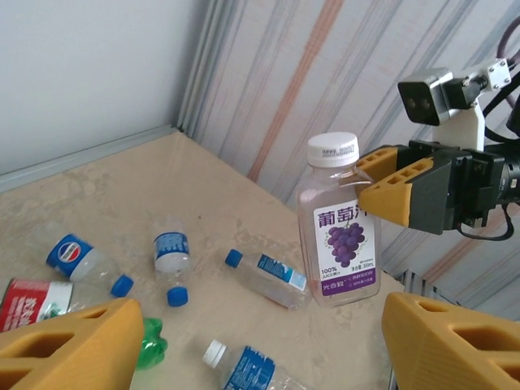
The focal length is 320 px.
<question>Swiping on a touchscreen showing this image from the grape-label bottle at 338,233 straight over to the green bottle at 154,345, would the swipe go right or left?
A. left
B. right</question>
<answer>A</answer>
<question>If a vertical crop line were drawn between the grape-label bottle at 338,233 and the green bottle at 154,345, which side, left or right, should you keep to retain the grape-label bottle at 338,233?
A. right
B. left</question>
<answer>A</answer>
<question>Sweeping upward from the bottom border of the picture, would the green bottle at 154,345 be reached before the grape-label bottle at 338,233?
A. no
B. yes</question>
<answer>B</answer>
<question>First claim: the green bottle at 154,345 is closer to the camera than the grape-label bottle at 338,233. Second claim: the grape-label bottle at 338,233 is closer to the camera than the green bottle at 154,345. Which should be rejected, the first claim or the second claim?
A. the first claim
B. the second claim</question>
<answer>A</answer>
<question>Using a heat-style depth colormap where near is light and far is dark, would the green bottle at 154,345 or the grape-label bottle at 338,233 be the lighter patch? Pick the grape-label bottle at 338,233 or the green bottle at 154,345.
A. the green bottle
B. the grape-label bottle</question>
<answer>B</answer>
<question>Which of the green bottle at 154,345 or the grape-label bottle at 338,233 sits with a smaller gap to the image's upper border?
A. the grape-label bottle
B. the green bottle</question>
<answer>A</answer>
